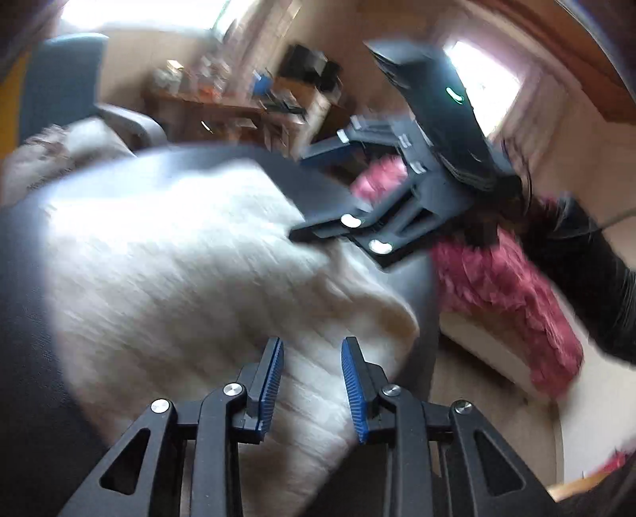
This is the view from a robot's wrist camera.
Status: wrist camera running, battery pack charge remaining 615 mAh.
(1) Distance from camera to the point at (249,77) minus distance to the point at (473,314): what is it (inches)? Answer in JSON.
Solution: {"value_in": 12.1}
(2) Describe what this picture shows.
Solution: Two black robotic grippers are near a pale cloth on a dark round surface, in a room with a blue chair, a cluttered wooden desk, bright windows and pink bedding.
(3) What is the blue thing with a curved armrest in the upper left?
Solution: It is a chair with a blue back.
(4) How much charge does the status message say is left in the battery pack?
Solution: 615 mAh
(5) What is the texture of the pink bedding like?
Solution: Ruffled and bunched up
(6) which is deeper the point at (343,118) or the pink ruffled cloth at (508,294)
Answer in JSON.
Solution: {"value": "point at (343,118)"}
(7) Depth of the cluttered wooden shelf at (223,107) from the viewer (inches)? Answer in JSON.
Solution: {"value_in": 35.1}
